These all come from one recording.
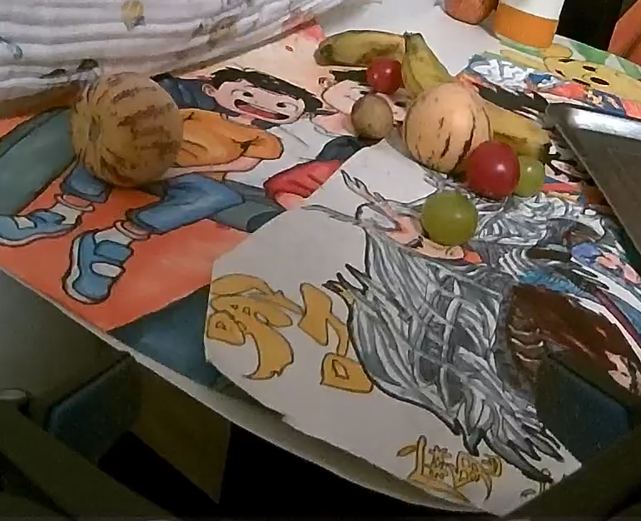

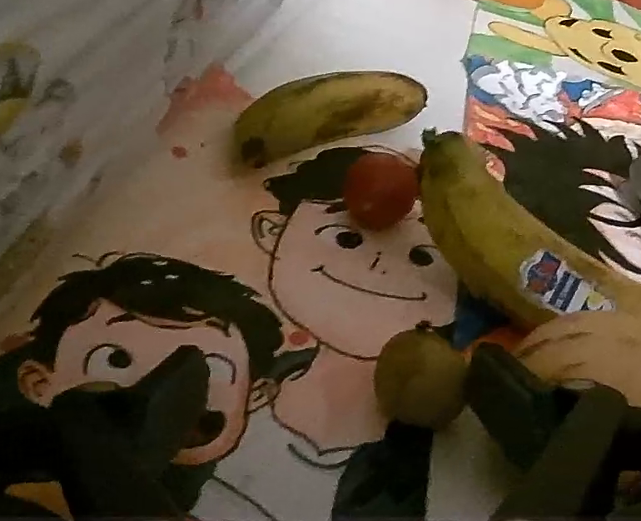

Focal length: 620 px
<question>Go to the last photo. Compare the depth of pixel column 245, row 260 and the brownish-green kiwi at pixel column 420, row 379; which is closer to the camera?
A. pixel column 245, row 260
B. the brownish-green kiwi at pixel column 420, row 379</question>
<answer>B</answer>
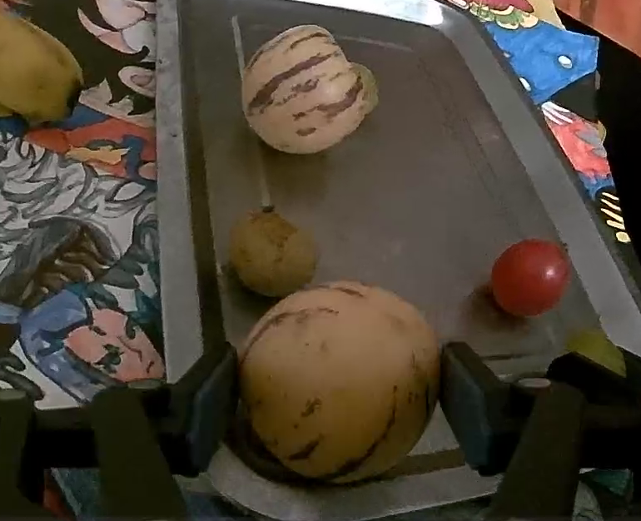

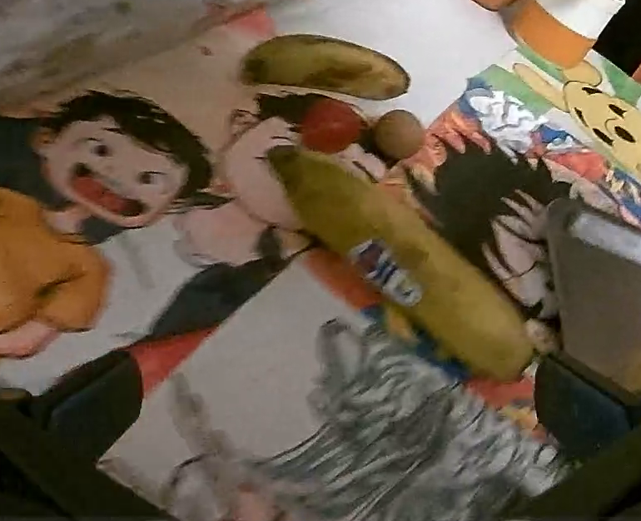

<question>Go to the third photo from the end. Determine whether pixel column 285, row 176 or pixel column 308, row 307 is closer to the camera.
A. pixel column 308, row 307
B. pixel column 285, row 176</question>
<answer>A</answer>
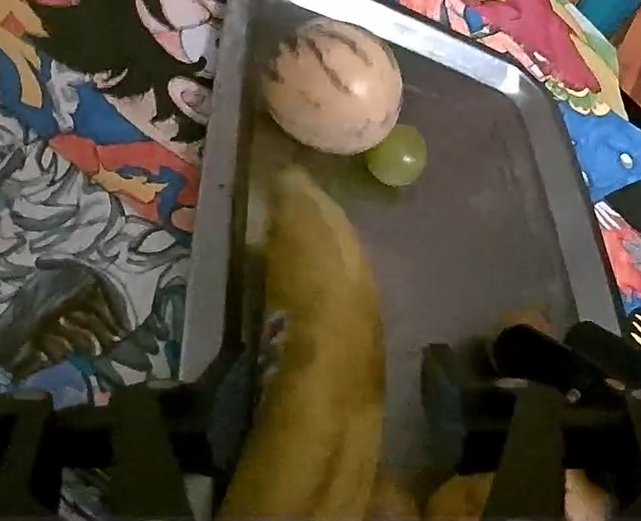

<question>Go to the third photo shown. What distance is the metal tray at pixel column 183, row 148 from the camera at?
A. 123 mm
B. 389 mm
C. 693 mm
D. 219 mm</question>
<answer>D</answer>
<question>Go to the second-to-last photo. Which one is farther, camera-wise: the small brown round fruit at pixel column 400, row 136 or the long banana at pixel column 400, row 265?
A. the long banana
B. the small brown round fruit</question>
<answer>B</answer>
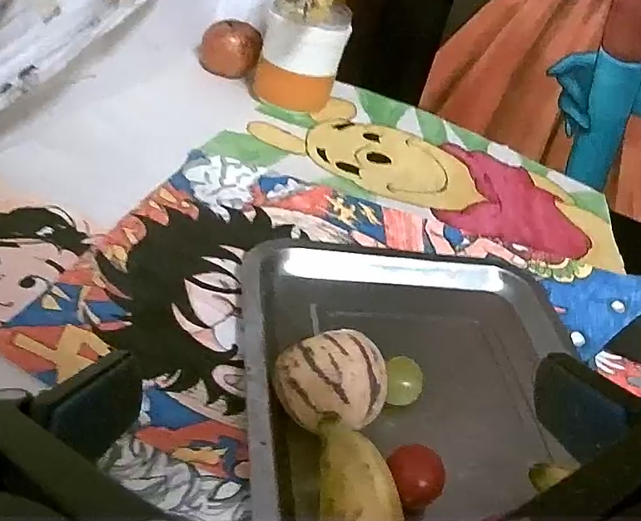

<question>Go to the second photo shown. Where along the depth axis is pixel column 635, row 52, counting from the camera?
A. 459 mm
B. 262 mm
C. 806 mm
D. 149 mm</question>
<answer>A</answer>
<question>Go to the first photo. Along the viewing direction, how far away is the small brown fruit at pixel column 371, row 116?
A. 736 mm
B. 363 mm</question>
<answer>B</answer>
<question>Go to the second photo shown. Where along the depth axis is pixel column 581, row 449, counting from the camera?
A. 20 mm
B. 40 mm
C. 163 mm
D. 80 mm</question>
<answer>D</answer>
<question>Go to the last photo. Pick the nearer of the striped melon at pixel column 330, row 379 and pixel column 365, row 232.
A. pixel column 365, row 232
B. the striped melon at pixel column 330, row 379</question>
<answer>B</answer>
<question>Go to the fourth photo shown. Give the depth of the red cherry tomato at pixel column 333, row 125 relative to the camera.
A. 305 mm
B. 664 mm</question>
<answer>A</answer>
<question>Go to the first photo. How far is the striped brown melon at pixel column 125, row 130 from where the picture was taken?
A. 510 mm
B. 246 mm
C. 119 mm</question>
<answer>B</answer>
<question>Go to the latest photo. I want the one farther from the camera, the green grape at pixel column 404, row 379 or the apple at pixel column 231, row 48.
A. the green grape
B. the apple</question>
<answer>B</answer>
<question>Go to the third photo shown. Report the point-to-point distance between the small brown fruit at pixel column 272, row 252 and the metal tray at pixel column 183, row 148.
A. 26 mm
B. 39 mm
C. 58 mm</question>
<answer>C</answer>
